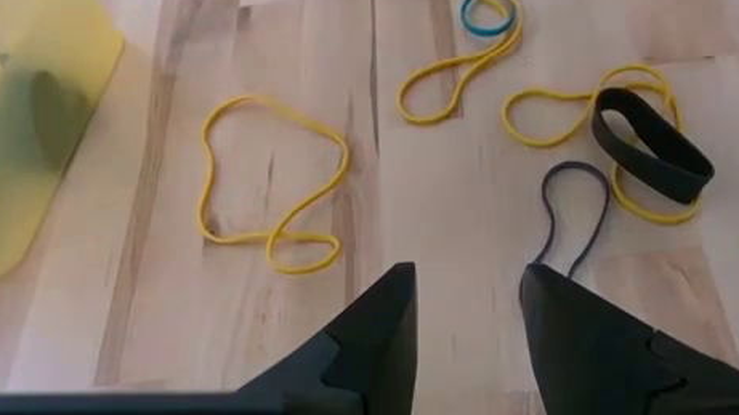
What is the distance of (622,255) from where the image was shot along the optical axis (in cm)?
20.0

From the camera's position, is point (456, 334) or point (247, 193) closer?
point (456, 334)

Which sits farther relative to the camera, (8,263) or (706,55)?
(8,263)

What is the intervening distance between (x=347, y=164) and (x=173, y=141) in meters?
0.104

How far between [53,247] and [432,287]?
19.8 cm

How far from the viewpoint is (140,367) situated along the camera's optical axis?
0.237 meters

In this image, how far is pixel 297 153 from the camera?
267 mm

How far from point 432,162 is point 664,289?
0.113 meters

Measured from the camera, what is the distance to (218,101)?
0.977 ft

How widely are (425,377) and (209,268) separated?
0.114 metres

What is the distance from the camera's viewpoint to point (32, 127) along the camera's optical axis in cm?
28.4

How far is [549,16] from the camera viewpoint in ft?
0.864

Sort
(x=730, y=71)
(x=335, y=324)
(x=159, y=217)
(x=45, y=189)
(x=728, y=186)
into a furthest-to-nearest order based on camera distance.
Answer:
(x=45, y=189)
(x=159, y=217)
(x=730, y=71)
(x=728, y=186)
(x=335, y=324)

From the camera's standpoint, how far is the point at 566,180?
221 millimetres

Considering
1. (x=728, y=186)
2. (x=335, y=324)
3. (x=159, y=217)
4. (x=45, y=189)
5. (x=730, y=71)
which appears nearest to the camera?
(x=335, y=324)

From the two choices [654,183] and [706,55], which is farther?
[706,55]

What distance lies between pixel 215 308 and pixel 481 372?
0.121 m

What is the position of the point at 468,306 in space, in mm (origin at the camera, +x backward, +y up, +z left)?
(-209, -40, -41)

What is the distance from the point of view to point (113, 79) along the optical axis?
0.331 m

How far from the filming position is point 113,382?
0.238 m

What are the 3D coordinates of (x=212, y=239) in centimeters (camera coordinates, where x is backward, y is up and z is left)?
(-25.7, -1.5, 7.4)

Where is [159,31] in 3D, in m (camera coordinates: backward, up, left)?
(-0.341, 0.112, 0.132)
